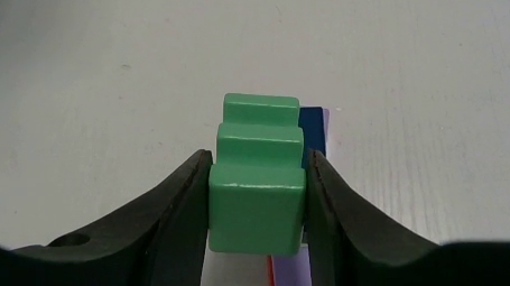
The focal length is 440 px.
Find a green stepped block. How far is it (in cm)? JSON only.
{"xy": [244, 143], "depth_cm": 14.9}
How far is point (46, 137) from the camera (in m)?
0.286
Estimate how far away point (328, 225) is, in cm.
8.7
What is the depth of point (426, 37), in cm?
30.3
